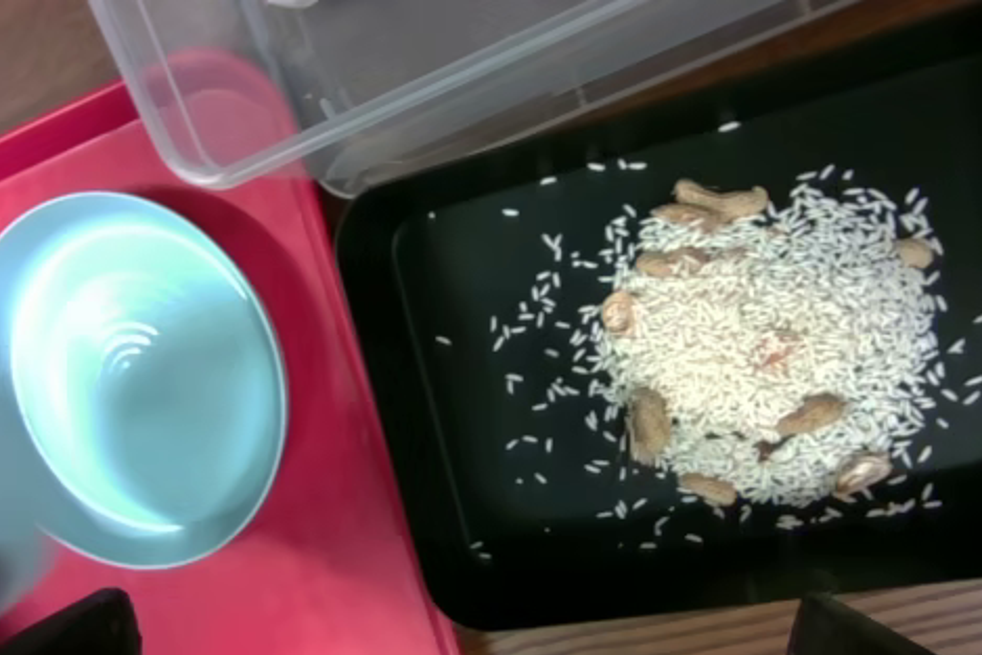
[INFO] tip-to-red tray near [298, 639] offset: Left: 9 cm; down: 20 cm; forward: 19 cm
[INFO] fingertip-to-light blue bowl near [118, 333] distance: 30 cm
